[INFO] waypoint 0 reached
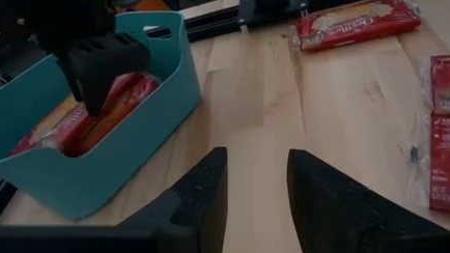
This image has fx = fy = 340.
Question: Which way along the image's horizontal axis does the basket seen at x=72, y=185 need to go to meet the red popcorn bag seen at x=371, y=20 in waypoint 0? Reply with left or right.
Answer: right

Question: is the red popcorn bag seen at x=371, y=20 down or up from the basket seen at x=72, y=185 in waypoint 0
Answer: up

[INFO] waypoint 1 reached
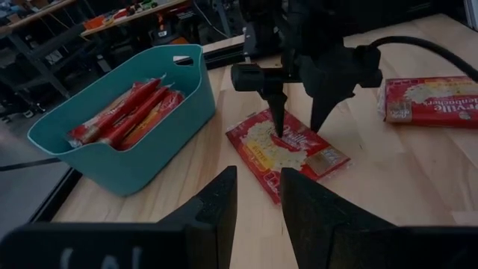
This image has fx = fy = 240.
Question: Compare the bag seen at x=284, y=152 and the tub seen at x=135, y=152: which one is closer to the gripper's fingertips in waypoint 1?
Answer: bag

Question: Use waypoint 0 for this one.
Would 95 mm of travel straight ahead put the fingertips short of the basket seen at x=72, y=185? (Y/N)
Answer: Y

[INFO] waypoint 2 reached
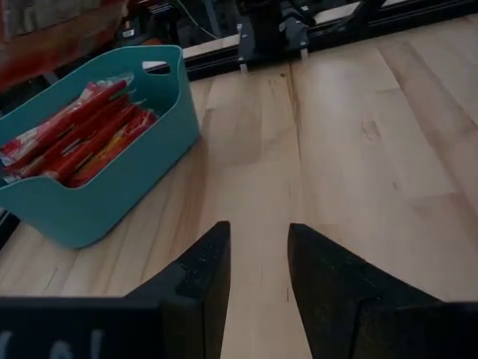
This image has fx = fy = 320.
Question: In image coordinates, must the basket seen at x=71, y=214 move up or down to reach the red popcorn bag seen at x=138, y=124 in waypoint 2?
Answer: up

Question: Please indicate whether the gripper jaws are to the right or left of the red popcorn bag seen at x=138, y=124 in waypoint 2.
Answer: right

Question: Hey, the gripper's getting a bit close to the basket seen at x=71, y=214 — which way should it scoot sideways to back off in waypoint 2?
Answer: right

